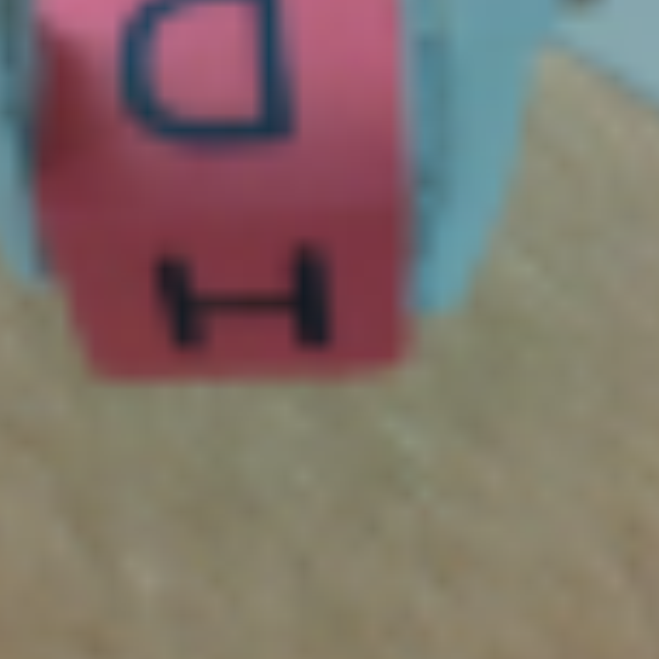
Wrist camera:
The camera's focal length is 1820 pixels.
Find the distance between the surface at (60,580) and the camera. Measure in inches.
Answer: 13.9 in
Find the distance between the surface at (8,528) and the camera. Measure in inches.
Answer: 14.2 in
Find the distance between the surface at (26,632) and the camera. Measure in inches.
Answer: 13.7 in
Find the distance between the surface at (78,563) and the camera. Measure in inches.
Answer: 14.0 in
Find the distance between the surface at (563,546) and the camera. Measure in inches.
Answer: 14.1 in
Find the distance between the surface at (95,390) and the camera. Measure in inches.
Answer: 14.8 in
